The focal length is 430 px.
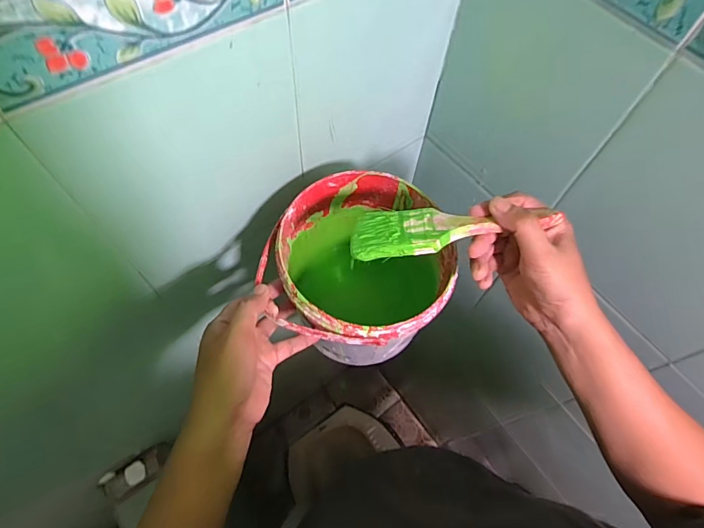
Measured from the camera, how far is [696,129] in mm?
362

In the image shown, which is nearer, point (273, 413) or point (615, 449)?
point (615, 449)

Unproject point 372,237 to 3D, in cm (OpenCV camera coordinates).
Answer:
(1.8, -2.3, 37.5)

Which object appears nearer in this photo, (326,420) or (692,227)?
(692,227)

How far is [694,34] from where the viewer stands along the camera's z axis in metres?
0.301

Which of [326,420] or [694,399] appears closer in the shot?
[694,399]

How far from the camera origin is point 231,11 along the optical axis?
295 mm

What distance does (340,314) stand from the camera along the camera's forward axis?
621 mm

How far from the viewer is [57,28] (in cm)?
23.9

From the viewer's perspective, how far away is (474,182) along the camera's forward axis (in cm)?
57.7

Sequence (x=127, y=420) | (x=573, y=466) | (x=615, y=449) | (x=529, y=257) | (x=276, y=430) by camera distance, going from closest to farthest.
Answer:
(x=529, y=257)
(x=615, y=449)
(x=573, y=466)
(x=127, y=420)
(x=276, y=430)

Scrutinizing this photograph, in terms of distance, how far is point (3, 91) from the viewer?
0.802 feet

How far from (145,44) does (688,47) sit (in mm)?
377

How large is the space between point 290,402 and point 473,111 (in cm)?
124.7

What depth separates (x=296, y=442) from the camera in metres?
1.473

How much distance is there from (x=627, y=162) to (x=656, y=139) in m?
0.035

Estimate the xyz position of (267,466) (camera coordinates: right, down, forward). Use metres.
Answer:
(-0.265, 0.638, 1.351)

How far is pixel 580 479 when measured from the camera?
0.776 m

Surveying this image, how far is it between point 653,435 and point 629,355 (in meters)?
0.080

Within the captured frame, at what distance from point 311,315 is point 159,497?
19.3 centimetres

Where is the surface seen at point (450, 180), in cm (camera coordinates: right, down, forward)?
(14.1, -12.0, 61.7)

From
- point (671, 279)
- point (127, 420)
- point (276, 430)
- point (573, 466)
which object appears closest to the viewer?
point (671, 279)

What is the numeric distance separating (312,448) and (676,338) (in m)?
1.233
